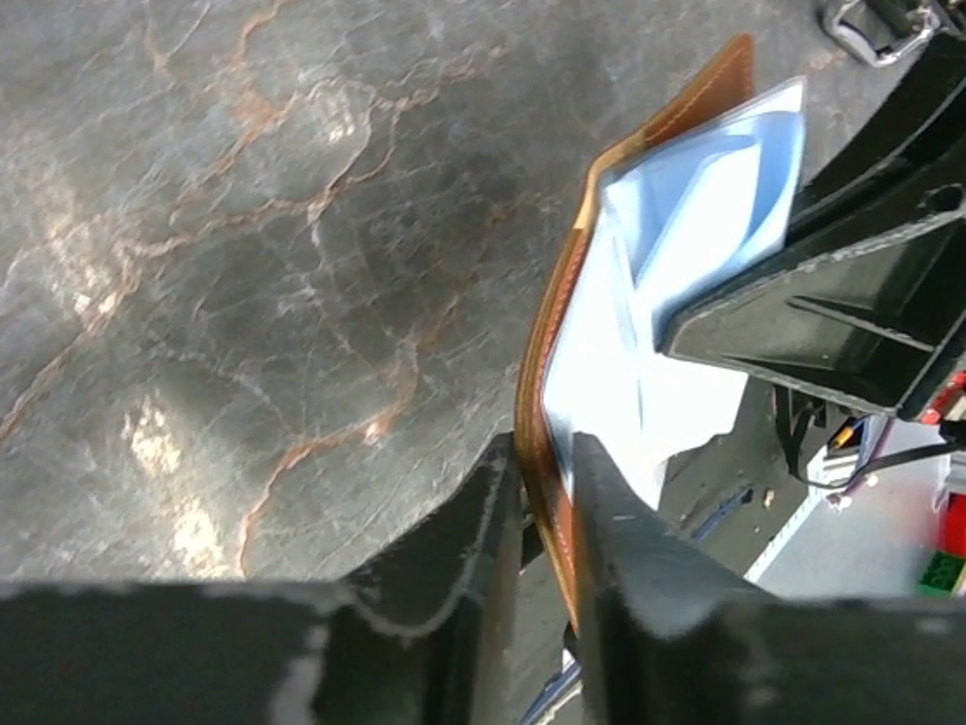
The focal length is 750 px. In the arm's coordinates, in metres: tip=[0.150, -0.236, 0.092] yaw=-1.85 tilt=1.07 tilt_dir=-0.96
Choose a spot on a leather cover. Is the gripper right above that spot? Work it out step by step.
Leather cover: at (719, 87)
Where the gripper would land: (313, 400)
Error right in the image ≈ 0.078 m
Error up in the image ≈ 0.084 m
Image right, in the arm's axes = (cos(yaw), sin(yaw)) = (cos(-1.85), sin(-1.85)) = (-0.276, -0.961)
Image up, in the arm's axes = (-sin(yaw), cos(yaw)) = (0.961, -0.276)
Move = error right * image right + error up * image up = 0.078 * (-0.276, -0.961) + 0.084 * (0.961, -0.276) = (0.059, -0.098) m
Target = tip + move = (0.150, -0.236) + (0.059, -0.098) = (0.209, -0.334) m
Length of the move = sqrt(0.059^2 + (-0.098)^2) = 0.114 m
Lined up (within 0.02 m)? 0.114 >= 0.02, so no
